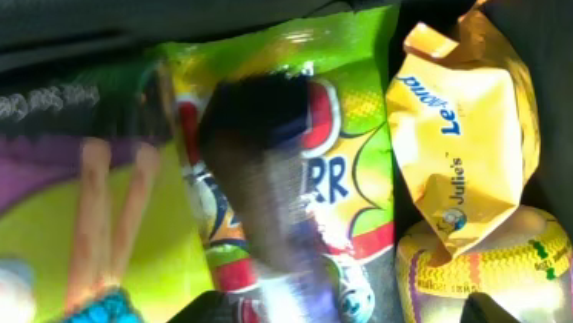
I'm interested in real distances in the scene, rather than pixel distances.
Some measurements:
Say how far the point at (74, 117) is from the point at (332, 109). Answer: Roughly 7.1 cm in a straight line.
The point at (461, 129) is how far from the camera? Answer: Roughly 13.9 cm from the viewpoint.
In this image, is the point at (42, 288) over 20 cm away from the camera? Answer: no
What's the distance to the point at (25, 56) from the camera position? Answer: About 9.4 cm.
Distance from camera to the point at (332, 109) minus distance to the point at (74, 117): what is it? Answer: Roughly 4.3 cm farther from the camera.
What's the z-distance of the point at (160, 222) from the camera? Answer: 11.0 cm, roughly.
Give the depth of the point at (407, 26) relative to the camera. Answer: The depth is 14.7 cm.
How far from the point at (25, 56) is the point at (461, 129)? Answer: roughly 10.8 cm
